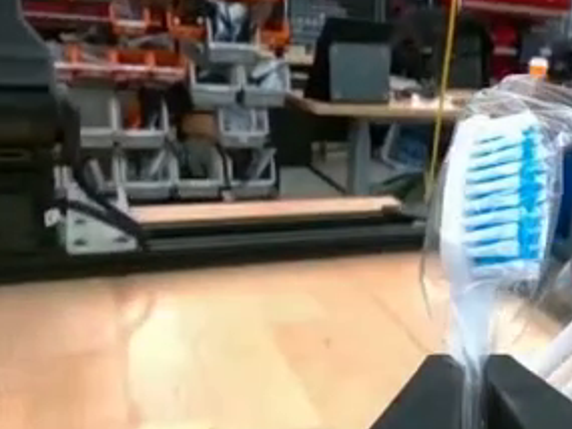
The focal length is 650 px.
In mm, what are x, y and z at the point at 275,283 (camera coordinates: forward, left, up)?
(516, 6, -55)

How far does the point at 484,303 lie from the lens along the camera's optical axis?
4.07 inches

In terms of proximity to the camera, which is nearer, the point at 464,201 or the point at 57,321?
the point at 464,201

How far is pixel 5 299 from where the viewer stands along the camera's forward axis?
482 mm

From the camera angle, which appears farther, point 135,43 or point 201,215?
point 135,43

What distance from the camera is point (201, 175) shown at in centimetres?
216.0

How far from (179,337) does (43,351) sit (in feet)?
0.256

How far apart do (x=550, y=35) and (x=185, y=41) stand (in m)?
3.529

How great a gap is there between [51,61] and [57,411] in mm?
254

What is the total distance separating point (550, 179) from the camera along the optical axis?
4.35 inches

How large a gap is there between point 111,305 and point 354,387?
19.4 cm

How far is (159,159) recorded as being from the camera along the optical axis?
207.5 centimetres

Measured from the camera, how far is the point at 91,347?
16.37 inches

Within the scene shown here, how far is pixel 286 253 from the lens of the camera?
1.844 feet

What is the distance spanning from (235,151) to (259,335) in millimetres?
1739

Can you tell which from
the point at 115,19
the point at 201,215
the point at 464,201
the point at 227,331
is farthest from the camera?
the point at 115,19

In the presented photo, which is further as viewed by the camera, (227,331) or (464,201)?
(227,331)

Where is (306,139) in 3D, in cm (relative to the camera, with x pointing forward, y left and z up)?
(355.8, -12.4, 39.6)

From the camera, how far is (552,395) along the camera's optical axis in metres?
0.080

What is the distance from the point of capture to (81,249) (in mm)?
520

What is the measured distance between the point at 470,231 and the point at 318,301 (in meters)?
0.382

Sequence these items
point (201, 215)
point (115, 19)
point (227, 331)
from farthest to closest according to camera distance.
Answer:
1. point (115, 19)
2. point (201, 215)
3. point (227, 331)

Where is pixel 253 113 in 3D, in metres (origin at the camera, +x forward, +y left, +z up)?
(2.083, 0.086, 0.307)
